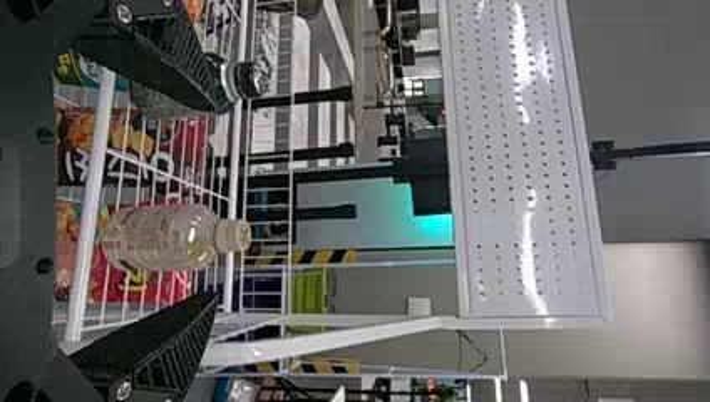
Find the depth of point (x=612, y=89). Measure in m. Answer in JSON. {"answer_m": 2.50}
Compute the depth of the cream cap at (x=231, y=235) in camera coordinates. Measure in m. Answer in JSON. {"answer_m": 0.33}
Estimate how far point (x=680, y=183) lies from the cream cap at (x=231, y=235) in the physical scene. Measure in m. Answer in JSON. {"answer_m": 2.78}
Please identify which of point (x=684, y=52) and point (x=181, y=260) is nearest the camera. Answer in JSON. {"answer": "point (x=181, y=260)"}
